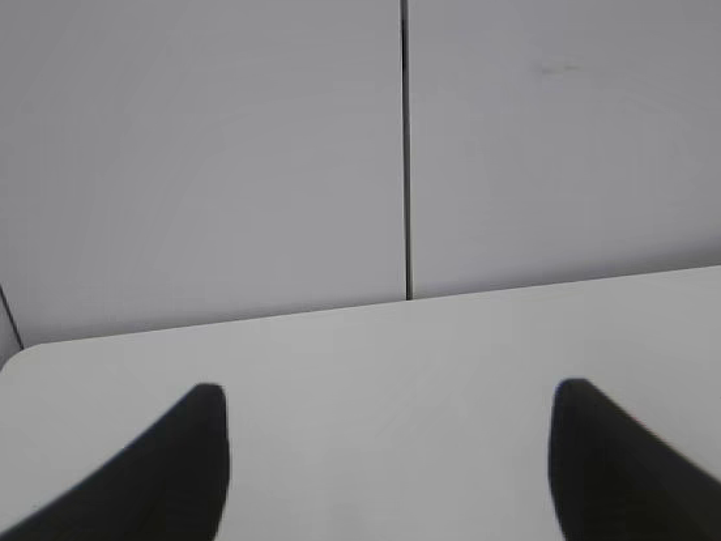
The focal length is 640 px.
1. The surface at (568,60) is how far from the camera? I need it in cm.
Looks like 57.4cm.
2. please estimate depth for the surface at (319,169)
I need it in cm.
It's about 60.3cm away.
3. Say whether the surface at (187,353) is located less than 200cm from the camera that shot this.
Yep.
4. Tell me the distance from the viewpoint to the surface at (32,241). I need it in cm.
61.5cm, roughly.
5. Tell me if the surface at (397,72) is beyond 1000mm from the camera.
Nope.
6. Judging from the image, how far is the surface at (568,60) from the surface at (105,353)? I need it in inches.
Just about 20.9in.
